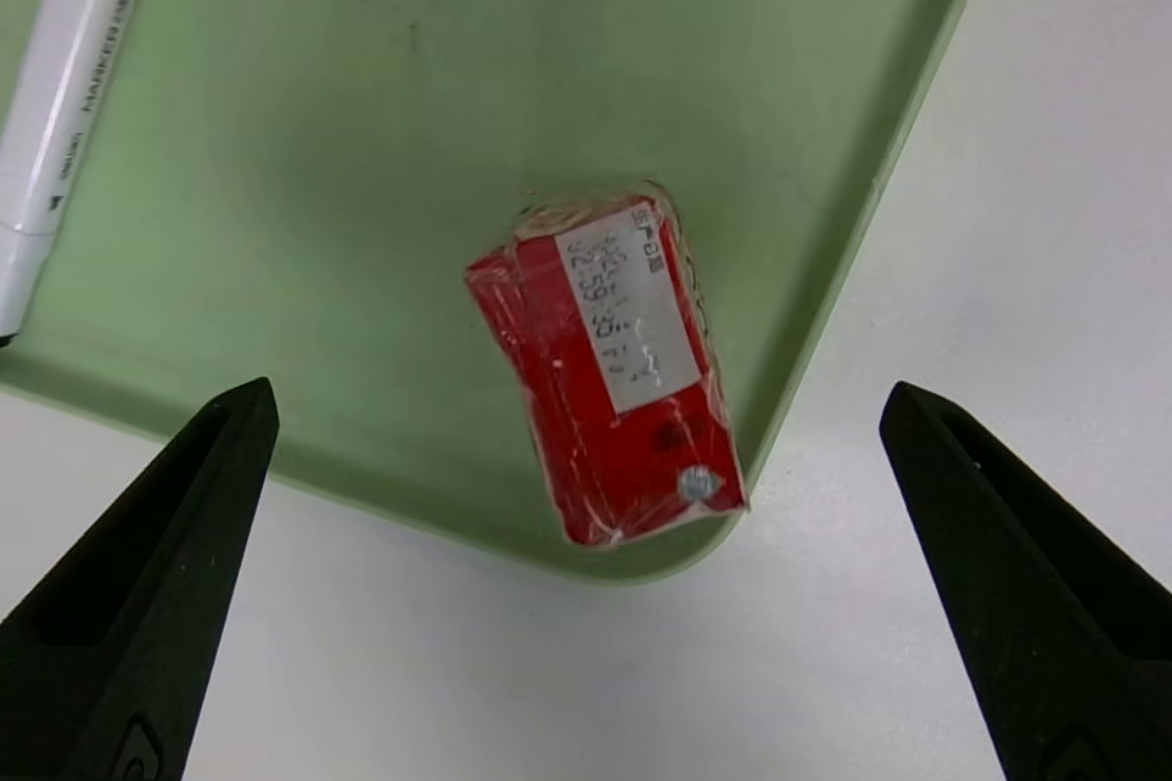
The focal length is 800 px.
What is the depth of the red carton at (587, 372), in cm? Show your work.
True size ≈ 2.6 cm
Edge pixels: (524, 390), (705, 341)
Size in the image = √((705 - 524)² + (390 - 341)²) = 188 px
Distance = focal length × true size / size in the image = 800 × 2.6 / 188 = 11.1 cm
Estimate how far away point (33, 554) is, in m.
0.240
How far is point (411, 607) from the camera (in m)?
0.228
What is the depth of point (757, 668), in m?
0.219
